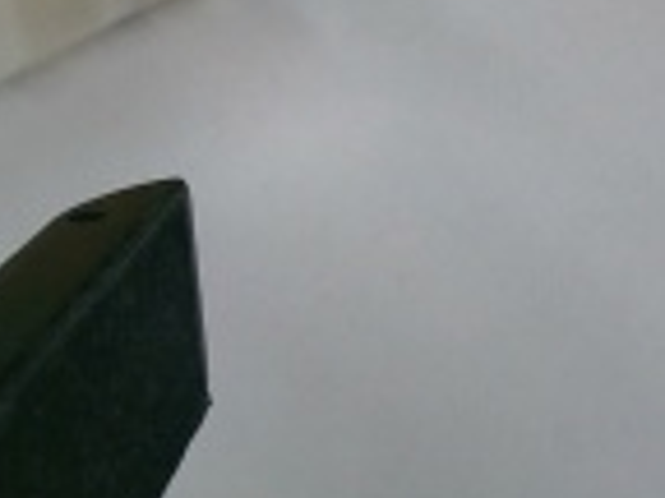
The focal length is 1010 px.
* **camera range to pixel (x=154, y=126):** 238 millimeters
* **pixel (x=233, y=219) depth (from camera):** 229 millimeters
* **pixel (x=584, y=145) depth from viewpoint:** 255 millimeters
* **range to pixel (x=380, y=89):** 253 millimeters
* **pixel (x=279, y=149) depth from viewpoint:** 240 millimeters
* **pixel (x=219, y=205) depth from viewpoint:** 230 millimeters
